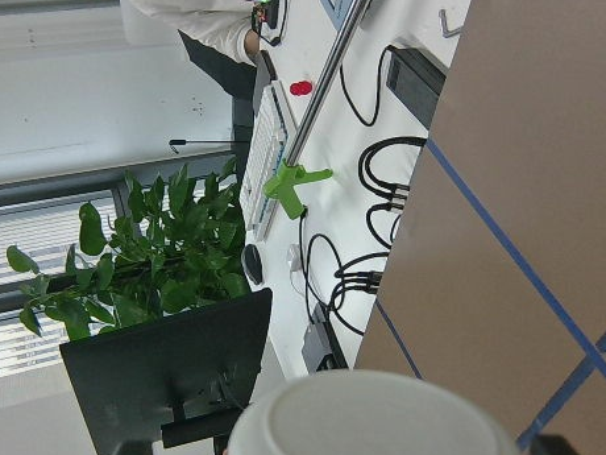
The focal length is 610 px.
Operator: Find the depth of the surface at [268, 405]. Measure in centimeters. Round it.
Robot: 12 centimeters
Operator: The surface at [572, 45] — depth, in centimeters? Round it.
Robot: 39 centimeters
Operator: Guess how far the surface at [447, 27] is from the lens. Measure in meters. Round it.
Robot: 0.63 meters
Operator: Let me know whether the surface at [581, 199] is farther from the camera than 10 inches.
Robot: yep
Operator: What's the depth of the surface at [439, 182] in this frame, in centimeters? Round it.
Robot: 56 centimeters
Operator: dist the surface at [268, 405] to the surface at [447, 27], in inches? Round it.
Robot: 23 inches
